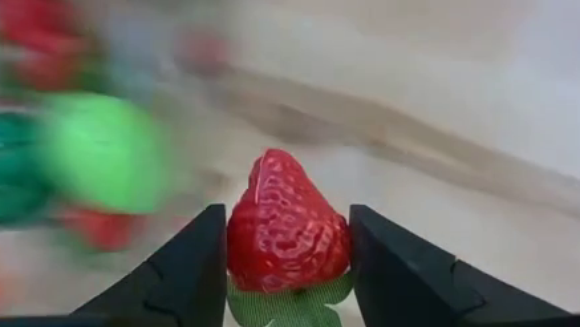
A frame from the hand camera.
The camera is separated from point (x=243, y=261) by 9.7 cm.
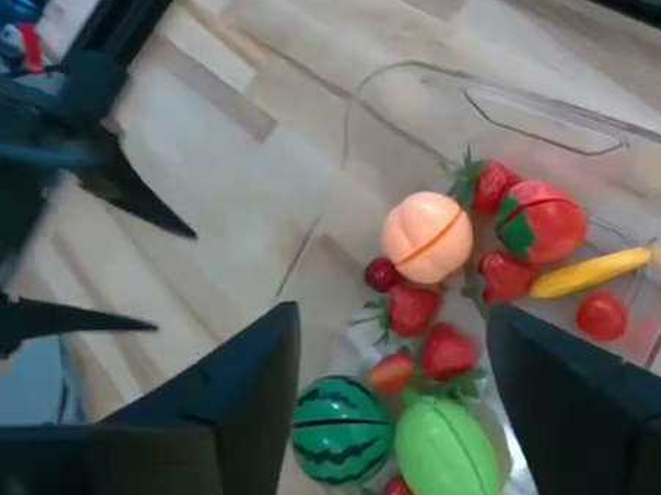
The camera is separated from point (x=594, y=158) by 27.7 cm.
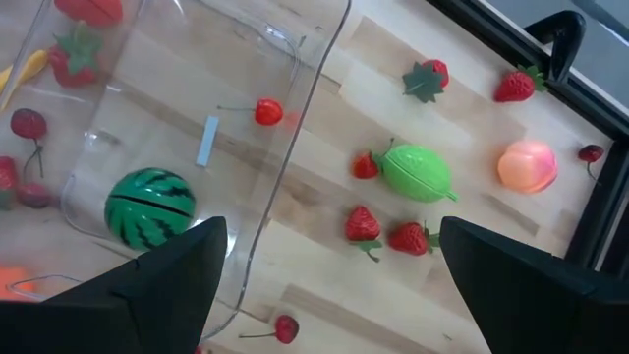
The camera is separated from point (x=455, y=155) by 33.9 cm.
